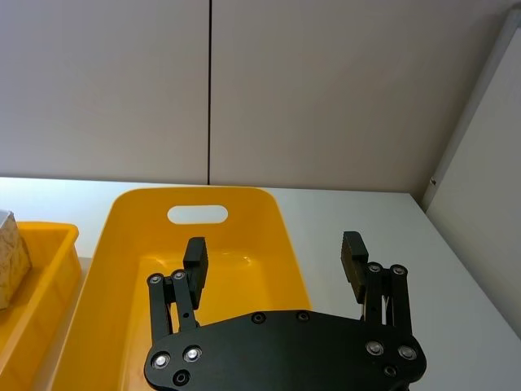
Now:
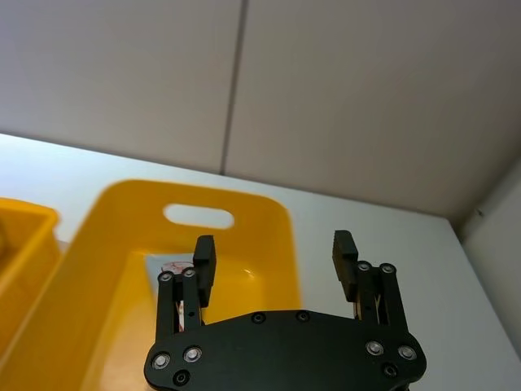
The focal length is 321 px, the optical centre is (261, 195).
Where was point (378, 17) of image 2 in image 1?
[319, 32]
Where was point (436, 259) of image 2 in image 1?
[404, 226]
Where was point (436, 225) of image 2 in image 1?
[401, 200]
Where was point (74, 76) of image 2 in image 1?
[67, 114]
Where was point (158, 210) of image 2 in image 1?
[162, 214]
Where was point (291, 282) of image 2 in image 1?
[286, 248]
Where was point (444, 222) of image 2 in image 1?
[407, 197]
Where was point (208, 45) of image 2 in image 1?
[184, 72]
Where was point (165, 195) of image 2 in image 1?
[167, 200]
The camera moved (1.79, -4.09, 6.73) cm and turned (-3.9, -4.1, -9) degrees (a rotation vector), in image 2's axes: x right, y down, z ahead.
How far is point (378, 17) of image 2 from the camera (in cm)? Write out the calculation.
Match in image 1: (319, 32)
Lens distortion: small
Without the rotation = (319, 32) rotated by (3.9, 4.1, 9) degrees = (374, 14)
Disparity in x = 374 − 378 = -4 px, too small to triangulate
Depth by eye ≈ 37.5 cm
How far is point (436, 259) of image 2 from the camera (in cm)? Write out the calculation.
Match in image 1: (404, 226)
Lens distortion: small
Without the rotation = (404, 226) rotated by (3.9, 4.1, 9) degrees = (426, 229)
Disparity in y = 229 − 259 = -30 px
Pixels from centre = 229 − 195 = 34 px
Depth = (focal length × move down − pixels from centre × move ahead) / disparity = (321 × (-4.09) − 34 × 6.73) / (-30) = (-1312.89 − 228.82) / (-30) = -1541.71 / (-30) = 51.4 cm
